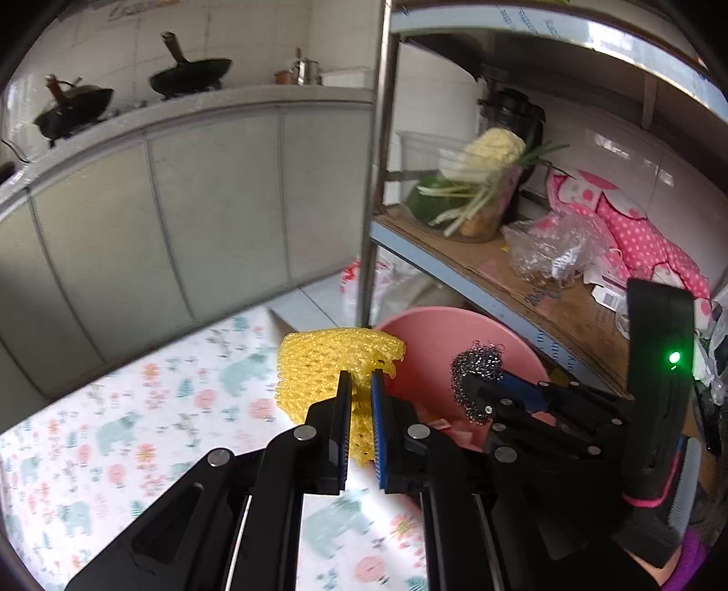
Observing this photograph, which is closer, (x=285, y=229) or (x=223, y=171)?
(x=223, y=171)

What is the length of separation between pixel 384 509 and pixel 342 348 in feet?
0.45

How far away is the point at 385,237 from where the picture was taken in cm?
49.1

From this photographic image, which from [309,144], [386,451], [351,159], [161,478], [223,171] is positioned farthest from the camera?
[351,159]

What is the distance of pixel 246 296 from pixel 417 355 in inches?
31.02

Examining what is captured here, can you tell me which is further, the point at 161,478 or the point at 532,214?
the point at 532,214

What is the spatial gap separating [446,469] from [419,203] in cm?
41.9

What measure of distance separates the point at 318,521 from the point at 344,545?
0.090 ft

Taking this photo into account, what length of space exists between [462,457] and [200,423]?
240 mm

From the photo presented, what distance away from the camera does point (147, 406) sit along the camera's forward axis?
0.686ft

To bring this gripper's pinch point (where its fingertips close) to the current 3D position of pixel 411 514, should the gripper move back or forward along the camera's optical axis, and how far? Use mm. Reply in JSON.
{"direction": "forward", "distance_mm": 34}

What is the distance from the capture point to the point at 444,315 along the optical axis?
342 millimetres

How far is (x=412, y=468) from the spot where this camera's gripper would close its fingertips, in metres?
0.07

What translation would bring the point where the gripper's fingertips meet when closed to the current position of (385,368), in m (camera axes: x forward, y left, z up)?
(0.001, -0.011, 0.006)

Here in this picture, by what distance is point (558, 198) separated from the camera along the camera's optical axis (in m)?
0.45

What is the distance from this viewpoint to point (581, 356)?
0.27 metres

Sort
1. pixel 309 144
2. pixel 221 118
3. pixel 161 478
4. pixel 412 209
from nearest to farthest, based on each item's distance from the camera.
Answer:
pixel 161 478, pixel 412 209, pixel 221 118, pixel 309 144

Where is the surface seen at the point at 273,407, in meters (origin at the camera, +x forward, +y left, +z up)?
(0.235, 0.081, -0.090)

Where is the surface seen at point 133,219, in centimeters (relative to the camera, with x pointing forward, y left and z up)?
(54.9, 62.9, 24.6)

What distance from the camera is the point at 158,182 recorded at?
1.806ft

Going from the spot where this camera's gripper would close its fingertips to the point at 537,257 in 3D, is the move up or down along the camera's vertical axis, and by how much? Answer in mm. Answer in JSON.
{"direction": "up", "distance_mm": 102}

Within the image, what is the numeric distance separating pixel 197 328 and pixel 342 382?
0.98 meters

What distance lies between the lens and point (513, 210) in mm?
455

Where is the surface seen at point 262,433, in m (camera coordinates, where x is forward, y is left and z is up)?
(0.217, 0.087, -0.109)

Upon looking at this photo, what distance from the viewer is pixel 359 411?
0.393ft

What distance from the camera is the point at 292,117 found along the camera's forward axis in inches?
26.98

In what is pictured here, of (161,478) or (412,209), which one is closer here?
(161,478)
